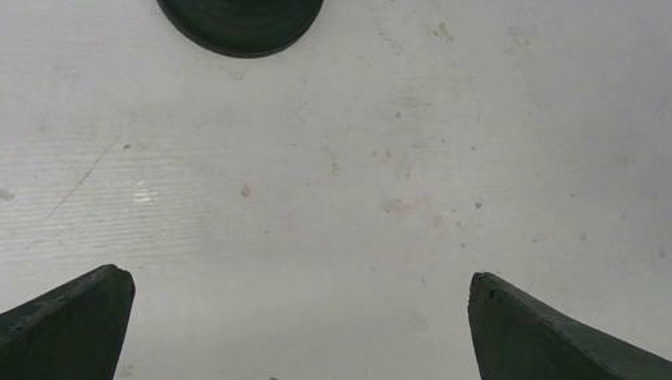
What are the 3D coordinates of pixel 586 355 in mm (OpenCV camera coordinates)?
(38, 26, 89)

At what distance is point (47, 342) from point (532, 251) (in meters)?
0.380

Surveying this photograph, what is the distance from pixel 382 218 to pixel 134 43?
19.3cm

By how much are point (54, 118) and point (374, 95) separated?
204mm

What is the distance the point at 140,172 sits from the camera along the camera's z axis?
1.124ft

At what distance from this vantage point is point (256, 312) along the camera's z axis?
35.3cm

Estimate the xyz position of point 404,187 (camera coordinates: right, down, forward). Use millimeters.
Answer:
(47, -1, 399)

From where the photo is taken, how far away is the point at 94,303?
124mm

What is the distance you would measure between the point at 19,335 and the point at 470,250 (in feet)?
1.144

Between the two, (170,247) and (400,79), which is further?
(400,79)

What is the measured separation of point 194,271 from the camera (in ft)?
1.130

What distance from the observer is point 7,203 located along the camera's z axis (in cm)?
31.6

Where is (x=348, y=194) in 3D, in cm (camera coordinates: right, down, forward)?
(0.8, 0.3, 38.5)

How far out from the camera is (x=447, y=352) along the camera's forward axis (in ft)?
1.285

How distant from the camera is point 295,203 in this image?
37.2cm

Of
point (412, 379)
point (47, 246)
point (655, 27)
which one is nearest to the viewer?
point (47, 246)

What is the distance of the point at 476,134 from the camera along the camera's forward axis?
42.5 cm

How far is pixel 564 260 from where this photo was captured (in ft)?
1.427

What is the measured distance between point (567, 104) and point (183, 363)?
1.120 ft

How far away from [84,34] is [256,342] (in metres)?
0.213

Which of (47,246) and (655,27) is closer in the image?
(47,246)

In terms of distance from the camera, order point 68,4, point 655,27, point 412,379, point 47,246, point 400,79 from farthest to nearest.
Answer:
point 655,27
point 400,79
point 412,379
point 68,4
point 47,246

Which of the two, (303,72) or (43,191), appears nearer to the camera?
(43,191)
